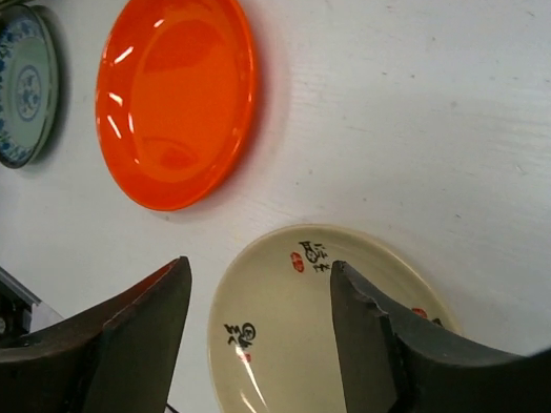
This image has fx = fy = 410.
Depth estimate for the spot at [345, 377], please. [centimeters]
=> 11.8 centimetres
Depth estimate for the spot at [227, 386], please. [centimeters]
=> 24.6 centimetres
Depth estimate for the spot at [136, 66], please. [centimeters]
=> 29.9 centimetres
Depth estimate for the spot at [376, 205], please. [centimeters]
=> 20.3 centimetres
